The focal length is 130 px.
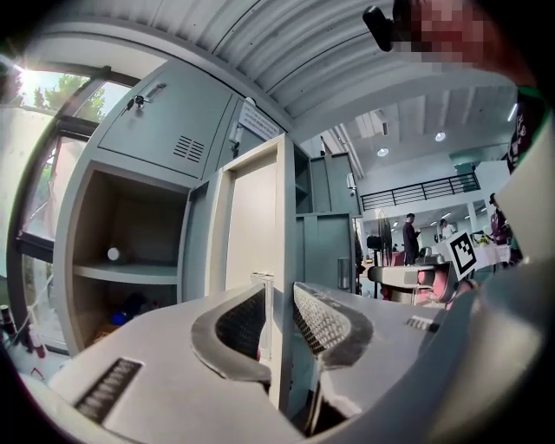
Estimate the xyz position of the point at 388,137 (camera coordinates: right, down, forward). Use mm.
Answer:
(4275, -3213, 3600)

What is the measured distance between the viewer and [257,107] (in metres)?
1.171

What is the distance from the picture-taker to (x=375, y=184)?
5.202 metres

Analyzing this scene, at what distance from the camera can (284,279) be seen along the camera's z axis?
0.111 m

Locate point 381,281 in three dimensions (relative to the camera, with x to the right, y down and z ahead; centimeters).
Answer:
(16.1, 9.2, 15.8)

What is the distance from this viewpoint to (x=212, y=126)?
12.66 inches

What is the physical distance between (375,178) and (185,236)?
7.261 m

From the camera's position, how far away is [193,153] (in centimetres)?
27.9

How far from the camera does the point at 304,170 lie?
2.734 ft

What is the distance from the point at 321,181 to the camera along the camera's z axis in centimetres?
73.6

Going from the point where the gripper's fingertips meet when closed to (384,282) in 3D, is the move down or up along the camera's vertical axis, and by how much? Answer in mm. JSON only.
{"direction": "down", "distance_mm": 39}

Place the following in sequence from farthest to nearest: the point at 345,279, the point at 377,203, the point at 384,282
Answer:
the point at 377,203, the point at 345,279, the point at 384,282

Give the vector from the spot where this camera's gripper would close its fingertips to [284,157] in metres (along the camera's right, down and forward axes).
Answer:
(0.001, -0.122, 0.022)

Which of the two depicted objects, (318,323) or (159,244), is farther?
(159,244)

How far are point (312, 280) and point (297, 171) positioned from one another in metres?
0.730

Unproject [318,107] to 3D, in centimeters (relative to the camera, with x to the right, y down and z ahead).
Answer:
(50.4, -135.1, 123.6)

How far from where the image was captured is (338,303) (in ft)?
0.226

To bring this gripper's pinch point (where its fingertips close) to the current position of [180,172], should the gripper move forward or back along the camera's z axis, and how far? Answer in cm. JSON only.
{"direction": "forward", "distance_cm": 14.4}

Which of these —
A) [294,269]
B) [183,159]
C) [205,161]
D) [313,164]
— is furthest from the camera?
[313,164]

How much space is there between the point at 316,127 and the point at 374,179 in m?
5.732

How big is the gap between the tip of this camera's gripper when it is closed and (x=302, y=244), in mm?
331

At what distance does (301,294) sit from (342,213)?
0.365 meters

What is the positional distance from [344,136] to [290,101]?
12.431 ft

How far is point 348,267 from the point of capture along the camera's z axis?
1.200ft

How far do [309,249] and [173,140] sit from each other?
49.1 cm

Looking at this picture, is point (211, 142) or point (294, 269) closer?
point (294, 269)

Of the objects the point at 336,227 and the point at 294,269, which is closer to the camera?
the point at 294,269
